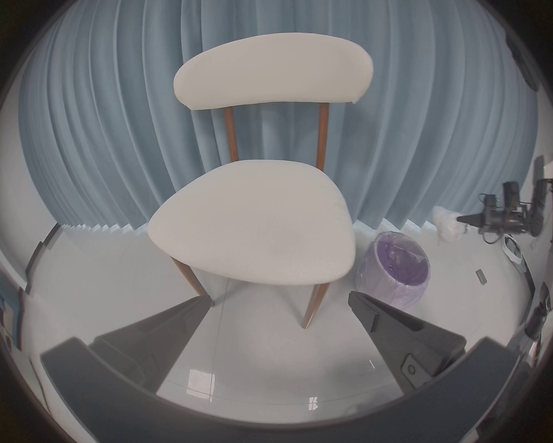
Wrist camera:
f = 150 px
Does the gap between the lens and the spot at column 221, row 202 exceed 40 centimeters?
Nope

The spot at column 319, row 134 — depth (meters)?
Estimated at 0.409 meters.

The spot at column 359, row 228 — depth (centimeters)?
It's roughly 80.0 centimeters from the lens.

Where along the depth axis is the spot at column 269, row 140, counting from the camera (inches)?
Maybe 19.6 inches.

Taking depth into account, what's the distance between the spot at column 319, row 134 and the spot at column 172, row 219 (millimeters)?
About 451 millimeters, straight-line.

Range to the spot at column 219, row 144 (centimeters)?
48.3 centimeters or so.

